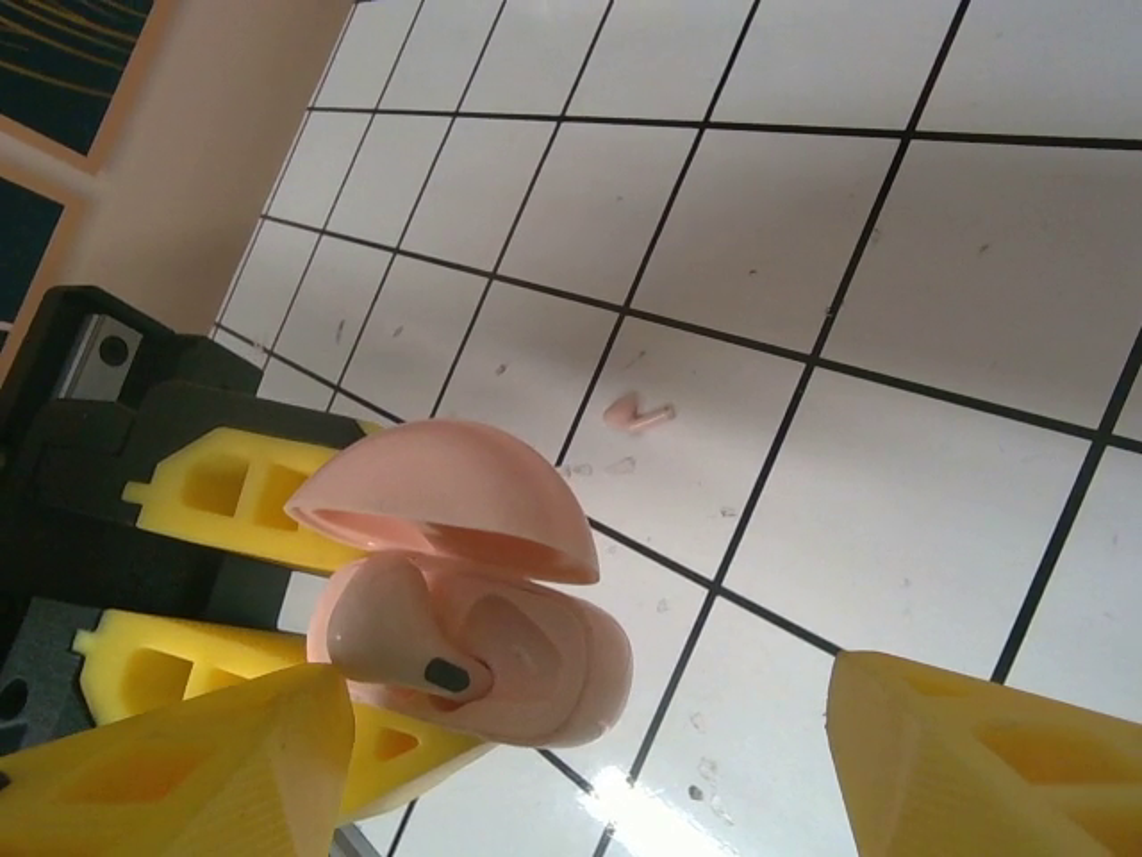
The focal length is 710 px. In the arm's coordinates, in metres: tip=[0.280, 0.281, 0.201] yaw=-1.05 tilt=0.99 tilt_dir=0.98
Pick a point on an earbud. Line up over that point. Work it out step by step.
Earbud: at (382, 638)
Spot straight below the gripper: (586, 696)
Error right in the image ≈ -0.021 m
Error up in the image ≈ 0.007 m
Image right, in the arm's axes = (cos(yaw), sin(yaw)) = (cos(-1.05), sin(-1.05)) = (0.498, -0.867)
Image up, in the arm's axes = (-sin(yaw), cos(yaw)) = (0.867, 0.498)
Move = error right * image right + error up * image up = -0.021 * (0.498, -0.867) + 0.007 * (0.867, 0.498) = (-0.004, 0.022) m
Goal = tip + move = (0.280, 0.281) + (-0.004, 0.022) = (0.276, 0.303) m
Distance to move = sqrt((-0.004)^2 + 0.022^2) = 0.022 m
Lined up already (within 0.02 m)? 0.022 >= 0.02, so no
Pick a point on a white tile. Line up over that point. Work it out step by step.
White tile: at (996, 293)
Spot straight below the gripper: (586, 696)
Error right in the image ≈ 0.058 m
Error up in the image ≈ 0.136 m
Image right, in the arm's axes = (cos(yaw), sin(yaw)) = (cos(-1.05), sin(-1.05)) = (0.498, -0.867)
Image up, in the arm's axes = (-sin(yaw), cos(yaw)) = (0.867, 0.498)
Move = error right * image right + error up * image up = 0.058 * (0.498, -0.867) + 0.136 * (0.867, 0.498) = (0.147, 0.017) m
Goal = tip + move = (0.280, 0.281) + (0.147, 0.017) = (0.427, 0.298) m
Distance to move = sqrt(0.147^2 + 0.017^2) = 0.148 m
Lined up already (within 0.02 m)? 0.148 >= 0.02, so no
